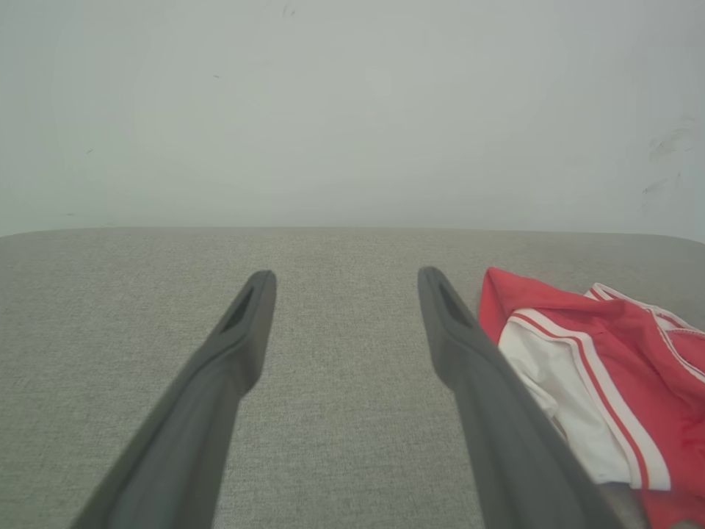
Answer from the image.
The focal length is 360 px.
**Question:** Estimate the extra distance from the camera to the spot at (167, 294) compared with the spot at (548, 349).
[1] 14 millimetres
[2] 50 millimetres
[3] 27 millimetres
[4] 94 millimetres
**Answer:** [4] 94 millimetres

**Question:** is the camera less than 1000 millimetres away from the spot at (64, 174)
[1] Yes
[2] No
**Answer:** [1] Yes

**Question:** So how far away from us is the spot at (531, 308) in this picture?
[1] 277 millimetres
[2] 562 millimetres
**Answer:** [1] 277 millimetres

